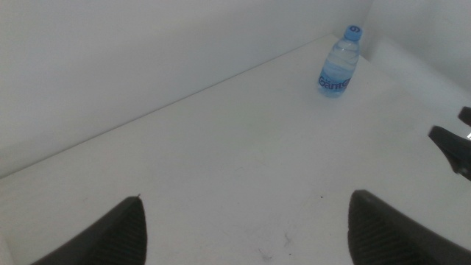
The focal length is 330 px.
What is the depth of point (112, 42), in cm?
54.4
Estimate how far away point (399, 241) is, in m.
0.087
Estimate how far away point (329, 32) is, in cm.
89.6
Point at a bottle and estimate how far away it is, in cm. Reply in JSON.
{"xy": [344, 54], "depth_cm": 65.8}
